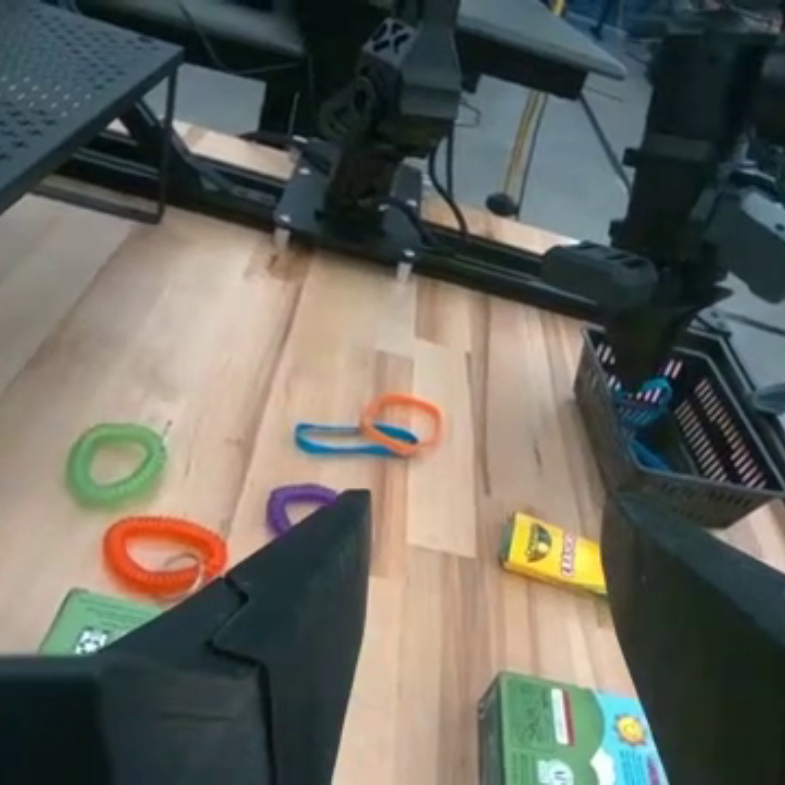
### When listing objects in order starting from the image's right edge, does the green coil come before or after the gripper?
after

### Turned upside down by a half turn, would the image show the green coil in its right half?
yes

